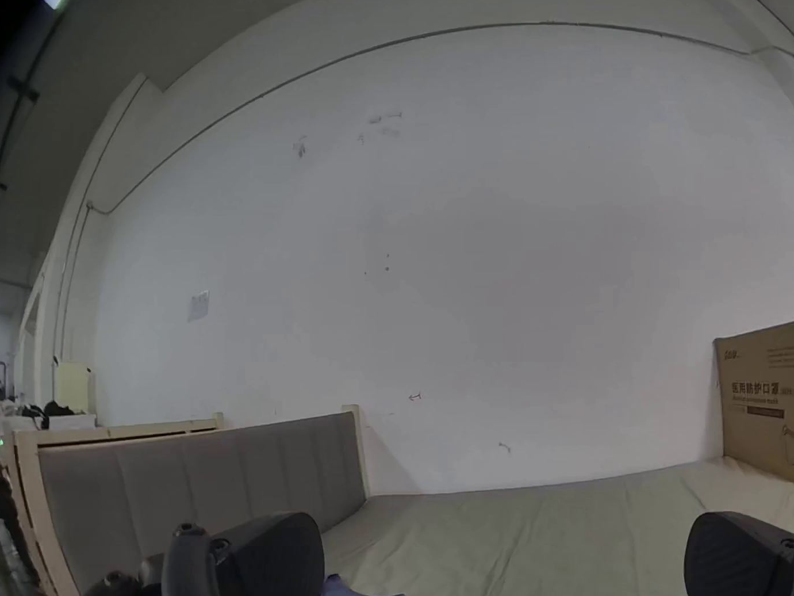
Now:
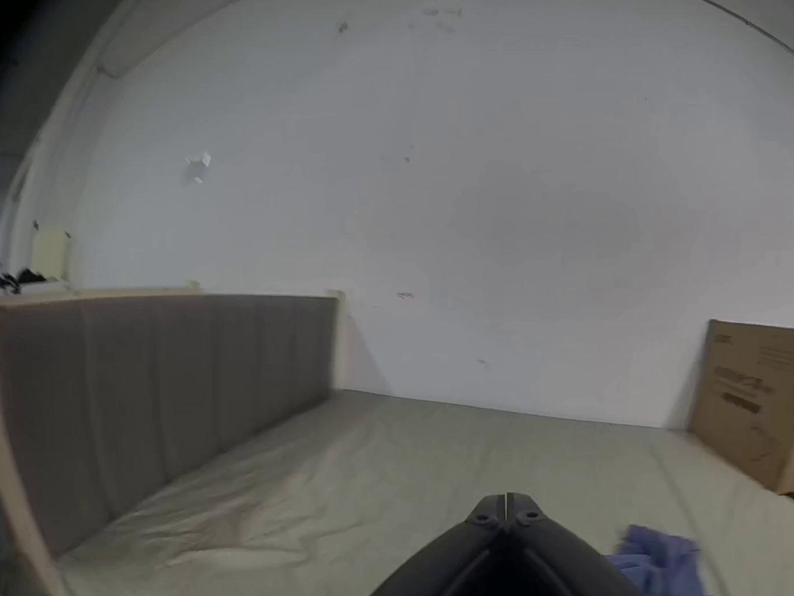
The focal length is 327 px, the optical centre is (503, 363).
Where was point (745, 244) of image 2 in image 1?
[725, 253]
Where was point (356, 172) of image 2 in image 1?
[346, 291]
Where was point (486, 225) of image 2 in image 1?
[475, 315]
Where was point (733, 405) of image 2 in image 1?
[759, 417]
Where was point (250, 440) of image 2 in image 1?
hidden
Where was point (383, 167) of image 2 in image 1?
[369, 282]
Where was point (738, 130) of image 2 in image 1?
[684, 144]
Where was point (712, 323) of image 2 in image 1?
[716, 342]
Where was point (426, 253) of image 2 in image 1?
[426, 354]
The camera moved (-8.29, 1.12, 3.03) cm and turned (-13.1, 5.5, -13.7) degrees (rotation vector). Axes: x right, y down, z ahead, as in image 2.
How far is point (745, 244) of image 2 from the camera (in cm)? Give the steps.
Match in image 1: (725, 253)
Lens distortion: too large to triangulate
Depth by eye ≈ 116.2 cm
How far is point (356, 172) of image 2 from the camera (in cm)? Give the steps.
Match in image 1: (346, 291)
Lens distortion: too large to triangulate
Depth by eye ≈ 109.7 cm
